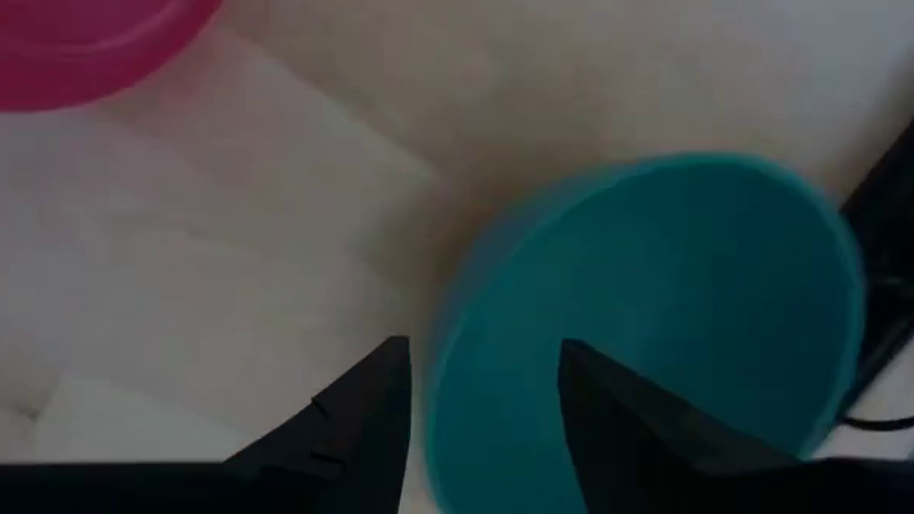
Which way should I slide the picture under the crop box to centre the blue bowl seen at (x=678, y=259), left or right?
Left.
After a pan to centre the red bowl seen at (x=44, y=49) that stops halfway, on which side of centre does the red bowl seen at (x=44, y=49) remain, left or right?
Left.
